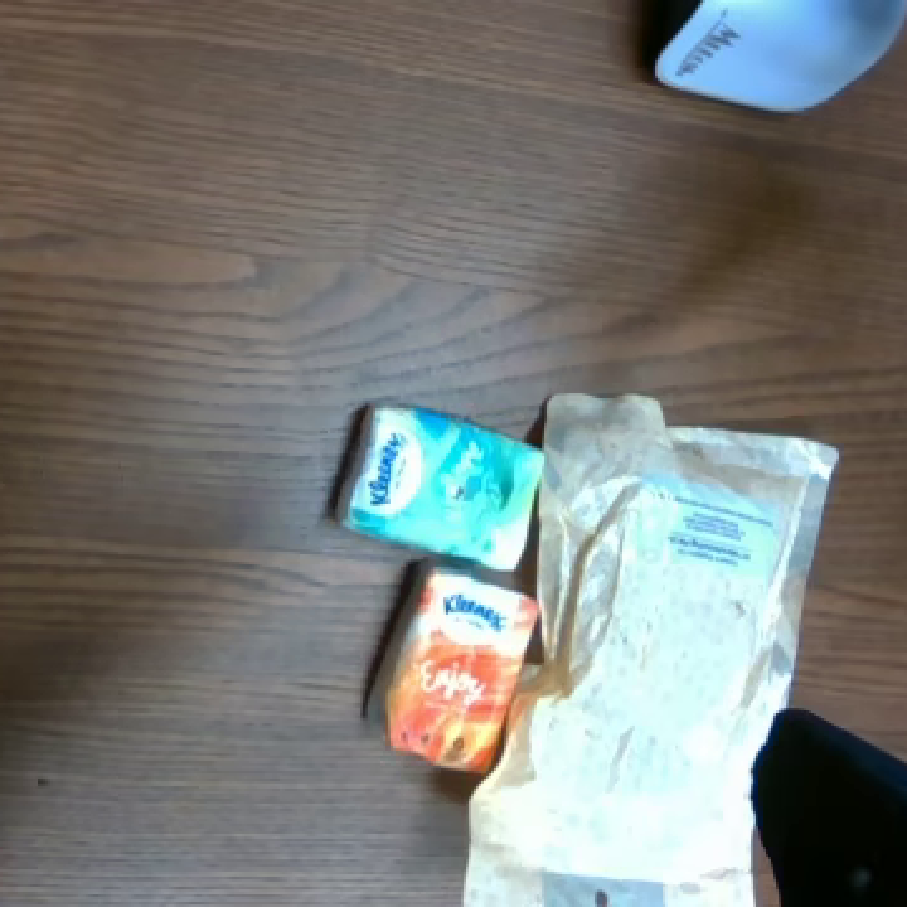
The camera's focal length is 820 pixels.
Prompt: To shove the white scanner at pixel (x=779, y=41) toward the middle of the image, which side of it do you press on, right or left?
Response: Right.

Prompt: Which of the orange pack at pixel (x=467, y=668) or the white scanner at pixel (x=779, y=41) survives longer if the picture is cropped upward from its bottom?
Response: The white scanner.

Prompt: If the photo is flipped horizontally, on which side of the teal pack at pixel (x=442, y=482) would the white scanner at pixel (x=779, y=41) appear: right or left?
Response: Left.

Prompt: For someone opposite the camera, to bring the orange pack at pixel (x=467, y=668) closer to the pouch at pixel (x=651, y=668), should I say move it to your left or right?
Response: Left.

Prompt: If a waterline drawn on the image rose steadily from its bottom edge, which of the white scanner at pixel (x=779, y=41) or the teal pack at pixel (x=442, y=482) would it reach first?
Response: The teal pack.

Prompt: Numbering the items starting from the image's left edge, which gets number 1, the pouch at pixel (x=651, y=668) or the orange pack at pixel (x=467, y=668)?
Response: The orange pack.

